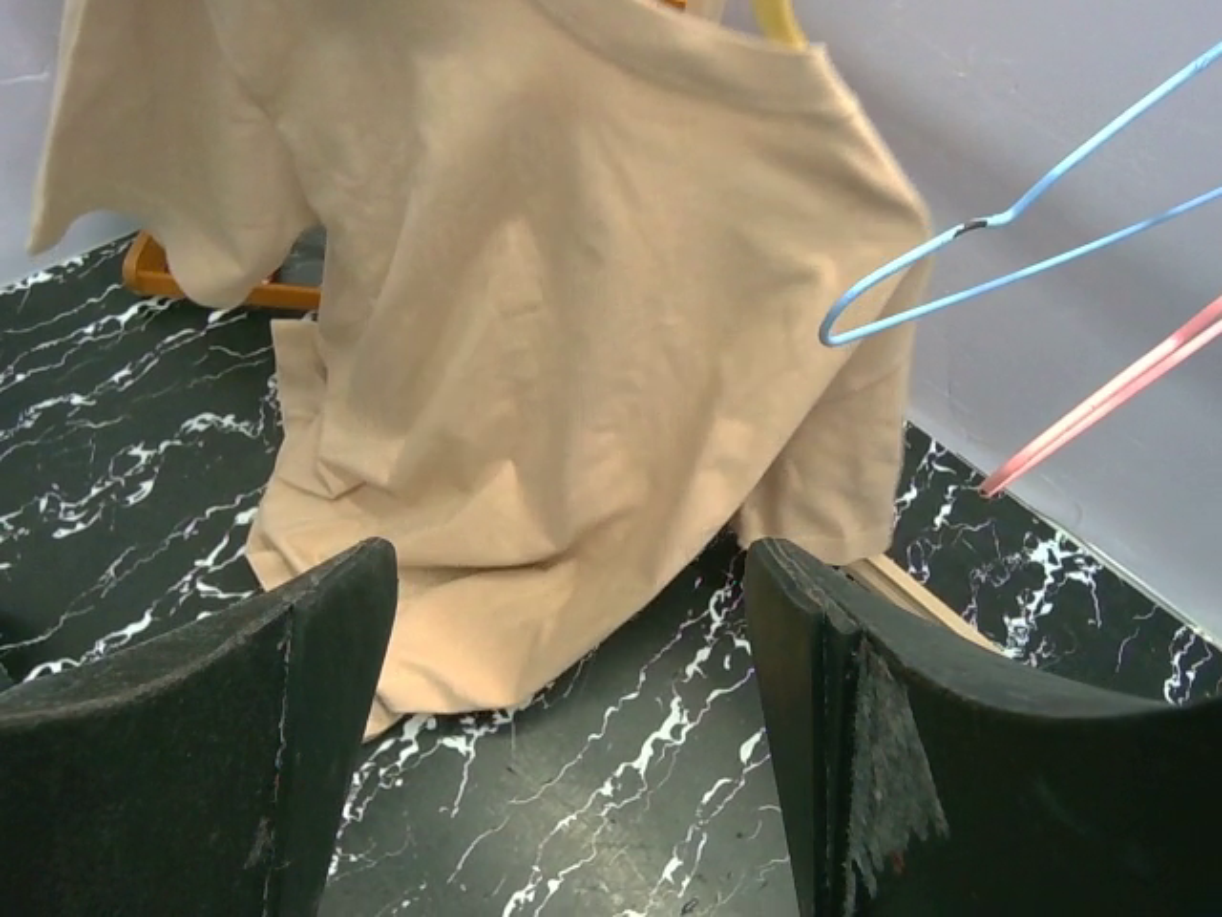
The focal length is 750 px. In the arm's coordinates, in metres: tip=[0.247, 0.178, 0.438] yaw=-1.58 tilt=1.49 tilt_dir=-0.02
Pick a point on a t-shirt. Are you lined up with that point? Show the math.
T-shirt: pixel (600, 211)
Where the gripper would land if it went straight down: (524, 858)
Error right in the image: about 0.018 m
Error up in the image: about 0.249 m
Image right, in the arm's axes = (cos(yaw), sin(yaw)) = (cos(-1.58), sin(-1.58)) = (-0.009, -1.000)
Image up, in the arm's axes = (-sin(yaw), cos(yaw)) = (1.000, -0.009)
Move = error right * image right + error up * image up = 0.018 * (-0.009, -1.000) + 0.249 * (1.000, -0.009) = (0.249, -0.020) m
Target = tip + move = (0.247, 0.178) + (0.249, -0.020) = (0.496, 0.158) m
Distance to move = sqrt(0.249^2 + (-0.020)^2) = 0.250 m
Lined up (within 0.02 m)? 0.250 >= 0.02, so no
